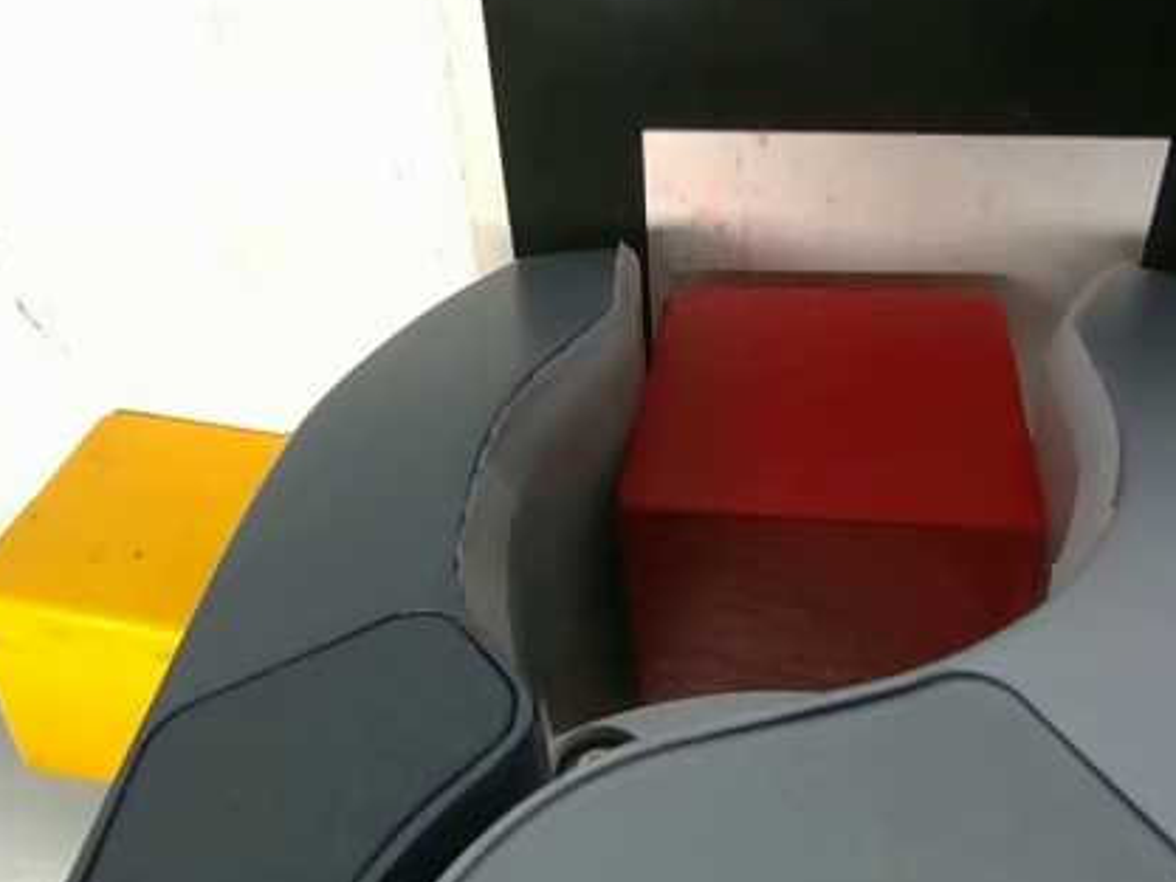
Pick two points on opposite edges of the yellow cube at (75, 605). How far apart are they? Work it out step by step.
Actual size ≈ 5.1 cm
Opposite edges: (11, 733), (172, 417)
Size in the image = sqrt((172 - 11)^2 + (733 - 417)^2) = 355 px
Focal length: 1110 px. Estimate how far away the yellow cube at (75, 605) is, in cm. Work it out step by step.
Distance from the camera = focal length * actual size / size in the image = 1110 * 5.1 / 355 = 15.9 cm
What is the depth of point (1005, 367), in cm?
12.0
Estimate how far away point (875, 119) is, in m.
0.129
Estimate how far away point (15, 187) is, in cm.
15.2
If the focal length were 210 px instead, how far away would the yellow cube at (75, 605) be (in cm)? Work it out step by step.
Distance from the camera = focal length * actual size / size in the image = 210 * 5.1 / 355 = 3.0 cm
